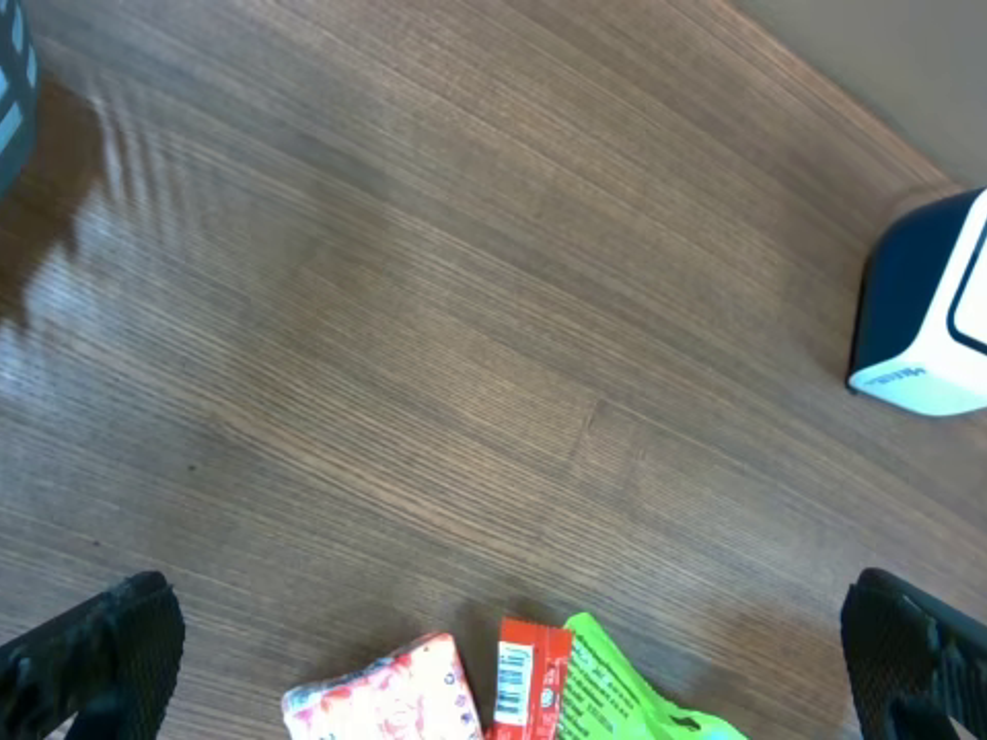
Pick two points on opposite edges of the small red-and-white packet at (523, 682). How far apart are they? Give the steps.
True span ≈ 3.0 cm
Opposite edges: (499, 678), (562, 689)
Span in the image = √((562 - 499)² + (689 - 678)²) = 64 px
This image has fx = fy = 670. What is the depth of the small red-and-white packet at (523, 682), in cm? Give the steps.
Distance from the camera = focal length × true span / span in the image = 670 × 3.0 / 64 = 31.4 cm
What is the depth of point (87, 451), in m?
0.28
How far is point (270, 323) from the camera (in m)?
0.31
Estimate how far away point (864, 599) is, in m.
0.09
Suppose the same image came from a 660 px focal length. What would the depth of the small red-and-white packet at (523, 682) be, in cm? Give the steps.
Distance from the camera = focal length × true span / span in the image = 660 × 3.0 / 64 = 30.9 cm
